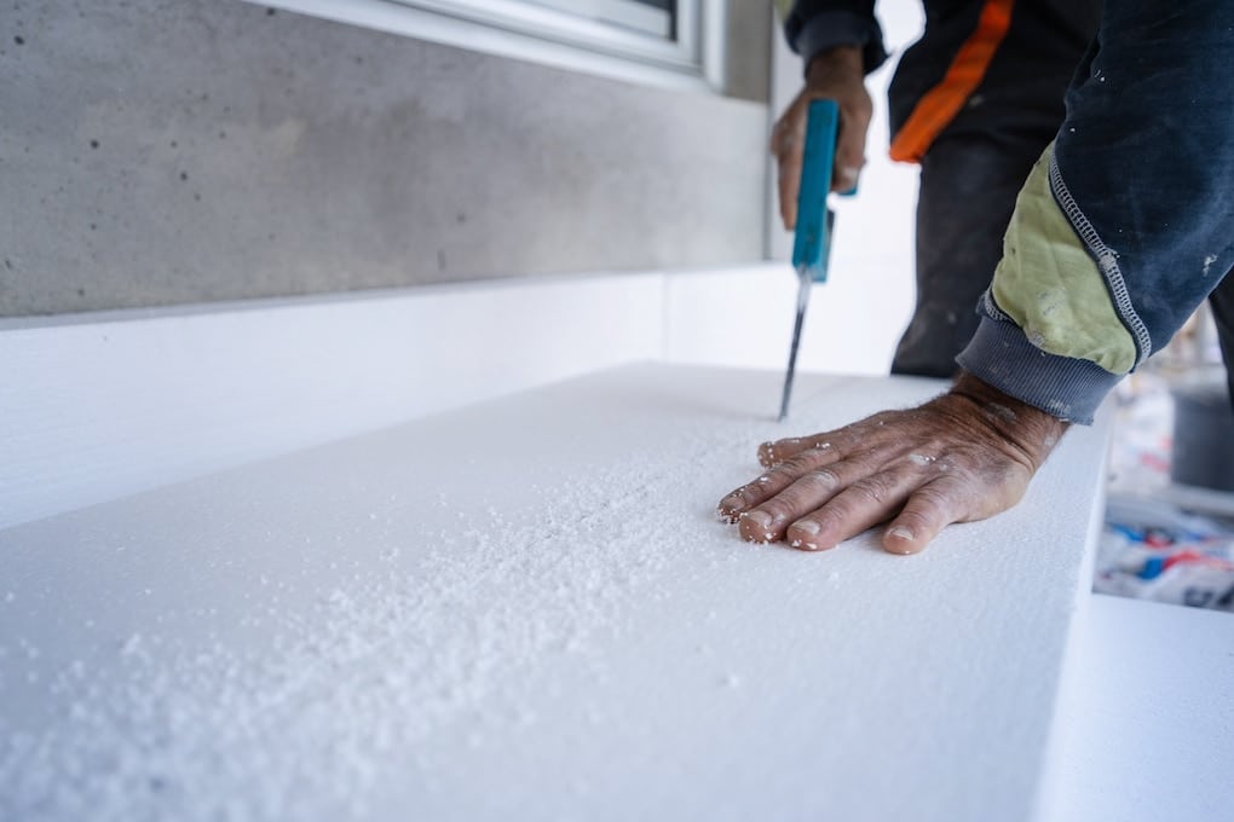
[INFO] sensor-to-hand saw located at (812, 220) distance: 77.6 centimeters
